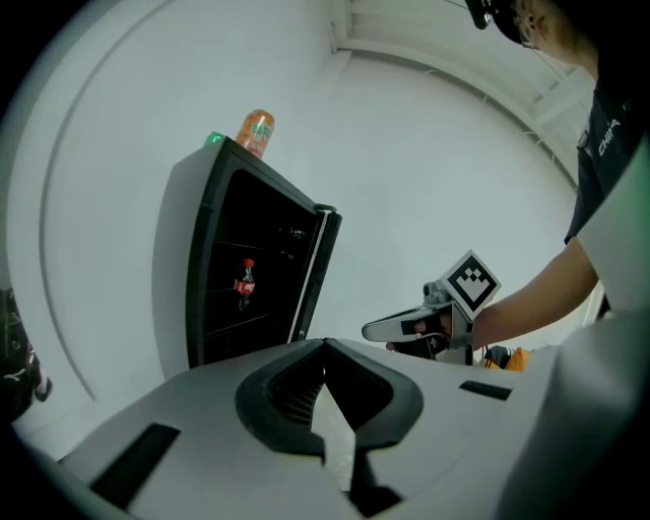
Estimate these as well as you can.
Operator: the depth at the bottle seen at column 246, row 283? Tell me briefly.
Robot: Close to 415 millimeters.
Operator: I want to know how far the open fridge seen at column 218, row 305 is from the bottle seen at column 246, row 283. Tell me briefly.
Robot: Roughly 273 millimeters in a straight line.
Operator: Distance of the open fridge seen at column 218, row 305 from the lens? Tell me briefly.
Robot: Close to 545 millimeters.
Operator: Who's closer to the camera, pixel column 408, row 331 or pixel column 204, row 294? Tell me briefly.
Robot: The closer one is pixel column 408, row 331.
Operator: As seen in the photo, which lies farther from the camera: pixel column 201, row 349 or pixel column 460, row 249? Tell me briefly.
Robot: Pixel column 460, row 249 sits farther back.
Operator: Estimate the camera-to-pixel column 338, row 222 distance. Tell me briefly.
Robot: Roughly 512 millimeters from the viewpoint.
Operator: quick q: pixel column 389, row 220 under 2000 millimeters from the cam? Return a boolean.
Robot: true
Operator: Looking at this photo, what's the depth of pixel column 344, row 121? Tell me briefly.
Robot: Roughly 762 millimeters from the viewpoint.
